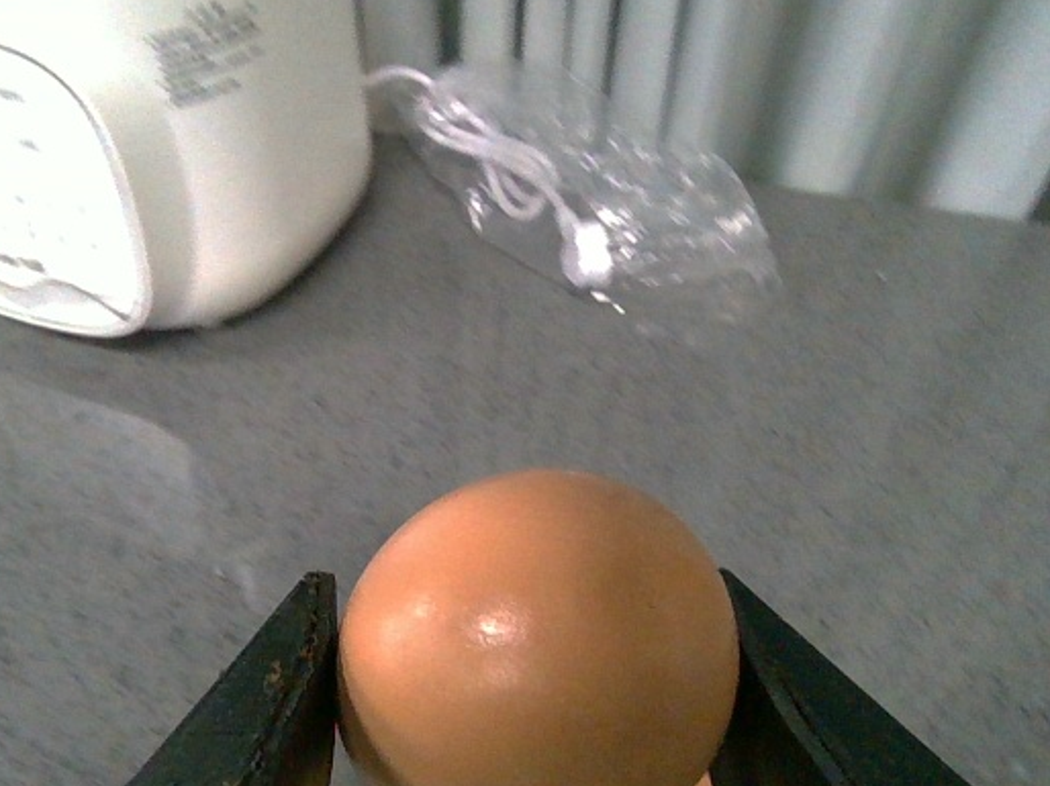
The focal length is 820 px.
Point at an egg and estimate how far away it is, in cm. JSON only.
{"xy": [542, 646], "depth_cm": 7.5}
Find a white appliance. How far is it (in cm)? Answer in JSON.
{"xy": [101, 115], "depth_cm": 29.1}
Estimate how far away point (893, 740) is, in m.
0.07
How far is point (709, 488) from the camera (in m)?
0.33
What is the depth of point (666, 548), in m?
0.08
